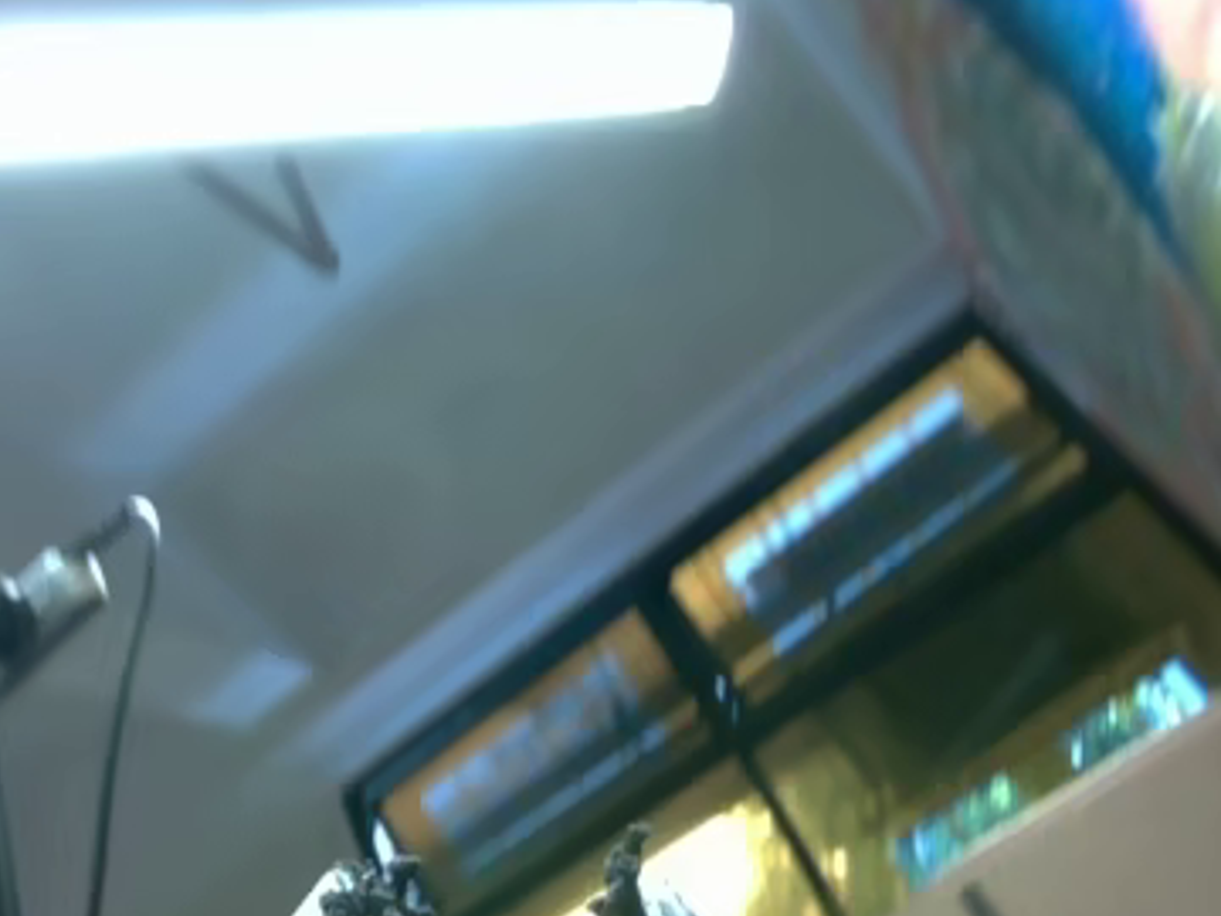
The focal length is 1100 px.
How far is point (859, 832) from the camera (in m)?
2.792
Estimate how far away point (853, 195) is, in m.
2.617
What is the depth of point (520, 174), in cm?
226.4
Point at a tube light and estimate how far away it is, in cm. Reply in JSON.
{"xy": [35, 89], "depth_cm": 129.6}
